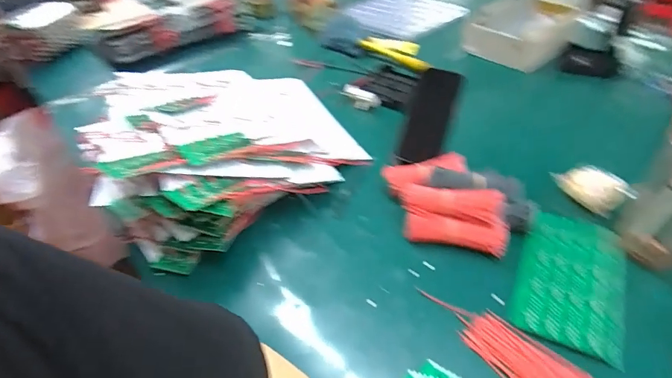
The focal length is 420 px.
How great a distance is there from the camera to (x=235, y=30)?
3.623ft

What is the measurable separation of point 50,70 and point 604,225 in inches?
47.65

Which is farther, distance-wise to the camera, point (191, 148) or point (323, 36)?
point (323, 36)

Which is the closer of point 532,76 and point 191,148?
point 191,148

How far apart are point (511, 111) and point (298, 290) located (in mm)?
684

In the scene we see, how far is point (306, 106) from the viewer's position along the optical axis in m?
0.797

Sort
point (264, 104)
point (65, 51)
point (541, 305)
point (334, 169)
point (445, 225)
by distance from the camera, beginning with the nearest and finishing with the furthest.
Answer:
1. point (541, 305)
2. point (445, 225)
3. point (334, 169)
4. point (264, 104)
5. point (65, 51)

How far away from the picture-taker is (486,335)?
1.458ft

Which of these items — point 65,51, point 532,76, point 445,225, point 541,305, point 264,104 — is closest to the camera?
point 541,305

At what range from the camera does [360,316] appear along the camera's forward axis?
0.474m

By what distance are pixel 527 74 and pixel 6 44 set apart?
1.187m

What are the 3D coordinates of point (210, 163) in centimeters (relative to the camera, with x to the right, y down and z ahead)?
(-16.3, -3.3, 54.0)

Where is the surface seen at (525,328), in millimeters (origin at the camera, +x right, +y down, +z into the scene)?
(204, 150, 449)

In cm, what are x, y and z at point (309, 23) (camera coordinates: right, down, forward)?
(-6.9, -43.0, 108.2)

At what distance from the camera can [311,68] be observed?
95.9 centimetres

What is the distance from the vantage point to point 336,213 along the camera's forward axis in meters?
0.597

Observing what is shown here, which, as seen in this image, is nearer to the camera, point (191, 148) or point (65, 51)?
point (191, 148)

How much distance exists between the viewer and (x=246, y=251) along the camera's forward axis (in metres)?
0.551

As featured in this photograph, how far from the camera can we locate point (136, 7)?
135.4 cm

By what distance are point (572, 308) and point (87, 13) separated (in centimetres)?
147.4

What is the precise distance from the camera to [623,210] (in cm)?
55.0

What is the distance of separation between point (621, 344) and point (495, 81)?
25.34 inches

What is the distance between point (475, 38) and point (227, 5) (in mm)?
623
